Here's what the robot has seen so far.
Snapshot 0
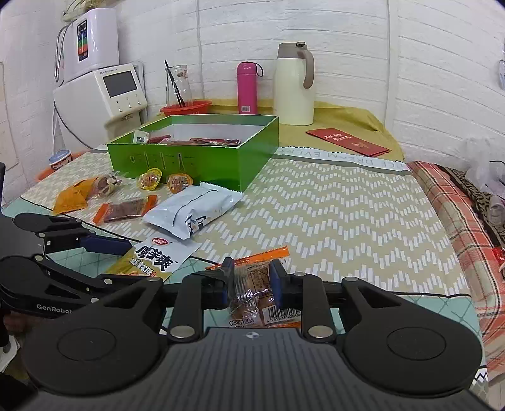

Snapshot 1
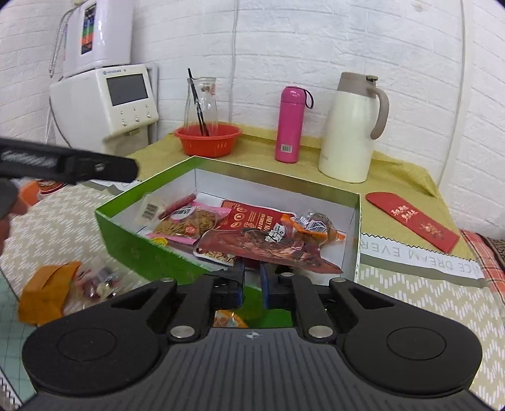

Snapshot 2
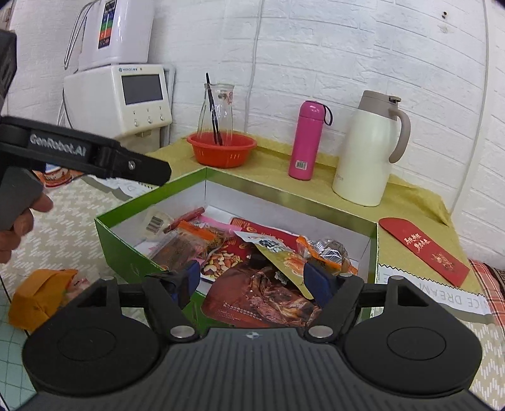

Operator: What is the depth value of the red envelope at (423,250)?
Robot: Its depth is about 356 millimeters.
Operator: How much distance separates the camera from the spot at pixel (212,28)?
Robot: 583 millimeters, roughly.
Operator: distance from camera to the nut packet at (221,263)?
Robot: 263 millimeters.
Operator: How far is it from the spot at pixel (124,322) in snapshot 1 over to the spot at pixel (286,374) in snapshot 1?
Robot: Roughly 46 millimeters in a straight line.
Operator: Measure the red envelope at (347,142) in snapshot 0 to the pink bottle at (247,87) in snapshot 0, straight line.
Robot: Roughly 382 millimeters in a straight line.
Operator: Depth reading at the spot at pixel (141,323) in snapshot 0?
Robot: Its depth is about 55 millimeters.
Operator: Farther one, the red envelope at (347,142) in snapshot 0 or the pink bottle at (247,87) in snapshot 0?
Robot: Farther: the pink bottle
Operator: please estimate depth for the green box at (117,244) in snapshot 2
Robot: The depth is 198 millimeters.
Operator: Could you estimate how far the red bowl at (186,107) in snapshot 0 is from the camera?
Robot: That's 691 millimeters.
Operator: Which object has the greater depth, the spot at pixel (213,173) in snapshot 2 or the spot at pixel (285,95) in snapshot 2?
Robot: The spot at pixel (285,95) in snapshot 2, by depth.
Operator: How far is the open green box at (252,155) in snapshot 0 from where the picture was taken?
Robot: It's 344 millimeters away.
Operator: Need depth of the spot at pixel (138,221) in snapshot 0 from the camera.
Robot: The spot at pixel (138,221) in snapshot 0 sits about 284 millimeters away.
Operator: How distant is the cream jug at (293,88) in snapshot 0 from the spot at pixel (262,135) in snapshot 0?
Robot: I get 352 millimeters.
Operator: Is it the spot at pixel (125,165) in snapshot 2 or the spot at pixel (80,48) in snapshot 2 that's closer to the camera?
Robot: The spot at pixel (125,165) in snapshot 2, it seems.
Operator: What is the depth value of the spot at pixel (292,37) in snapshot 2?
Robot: Approximately 518 millimeters.
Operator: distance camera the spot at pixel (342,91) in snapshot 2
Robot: I'd estimate 530 millimeters.
